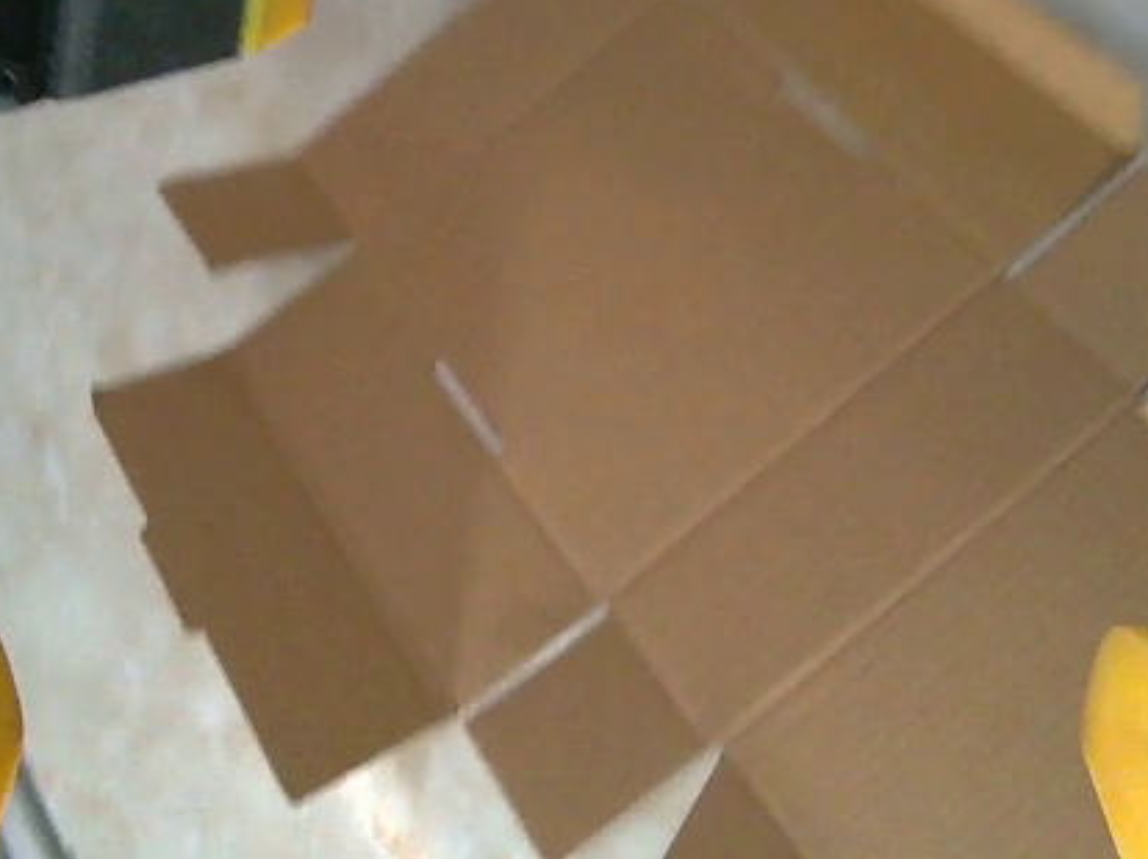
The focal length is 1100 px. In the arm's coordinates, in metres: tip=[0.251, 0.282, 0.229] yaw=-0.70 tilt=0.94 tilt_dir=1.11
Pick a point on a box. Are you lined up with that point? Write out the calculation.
Box: pixel (716, 261)
Going straight down, the gripper lands at: (811, 755)
Offset right in the picture ≈ -0.013 m
Offset up in the picture ≈ 0.141 m
Picture right, in the arm's axes = (cos(yaw), sin(yaw)) = (cos(-0.70), sin(-0.70)) = (0.765, -0.644)
Picture up, in the arm's axes = (-sin(yaw), cos(yaw)) = (0.644, 0.765)
Move = offset right · picture right + offset up · picture up = -0.013 · (0.765, -0.644) + 0.141 · (0.644, 0.765) = (0.081, 0.116) m
Goal = tip + move = (0.251, 0.282) + (0.081, 0.116) = (0.332, 0.398) m
Length of the move = √(0.081² + 0.116²) = 0.141 m
Lined up (within 0.02 m)? 0.141 ≥ 0.02, so no
